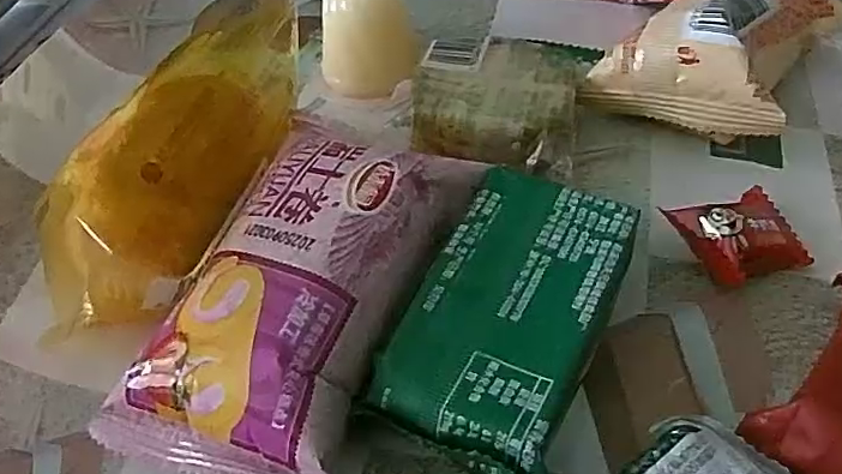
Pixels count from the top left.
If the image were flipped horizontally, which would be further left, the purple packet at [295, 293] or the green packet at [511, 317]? the green packet
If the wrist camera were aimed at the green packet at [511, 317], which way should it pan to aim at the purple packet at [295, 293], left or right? left
